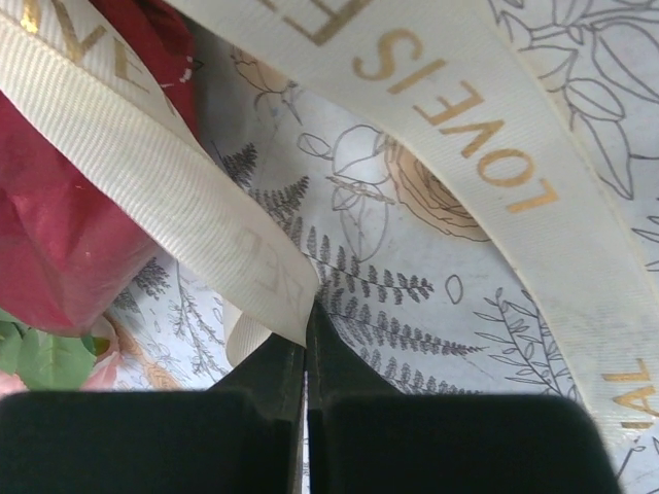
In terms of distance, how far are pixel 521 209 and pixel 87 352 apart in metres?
0.224

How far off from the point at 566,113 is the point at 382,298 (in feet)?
0.229

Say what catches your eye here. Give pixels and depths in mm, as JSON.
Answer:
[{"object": "red paper", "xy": [1, 206], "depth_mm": 134}]

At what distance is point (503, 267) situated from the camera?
106 millimetres

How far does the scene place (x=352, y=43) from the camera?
0.291 feet

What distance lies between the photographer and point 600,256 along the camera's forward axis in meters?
0.092

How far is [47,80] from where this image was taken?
76 mm

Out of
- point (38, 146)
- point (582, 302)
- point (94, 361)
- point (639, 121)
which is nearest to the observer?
point (639, 121)

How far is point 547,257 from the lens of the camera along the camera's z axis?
0.097m

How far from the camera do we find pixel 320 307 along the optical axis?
0.445ft

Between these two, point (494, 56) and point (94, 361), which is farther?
point (94, 361)

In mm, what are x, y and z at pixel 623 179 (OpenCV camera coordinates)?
(55, -13, 84)

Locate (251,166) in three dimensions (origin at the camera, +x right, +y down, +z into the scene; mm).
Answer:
(-23, -24, 132)

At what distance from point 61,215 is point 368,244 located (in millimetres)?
93

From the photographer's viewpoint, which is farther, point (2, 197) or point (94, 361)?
point (94, 361)

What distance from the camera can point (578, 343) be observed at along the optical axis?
10.6 centimetres

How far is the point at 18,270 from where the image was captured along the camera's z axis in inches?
6.01

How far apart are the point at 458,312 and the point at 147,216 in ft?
0.269
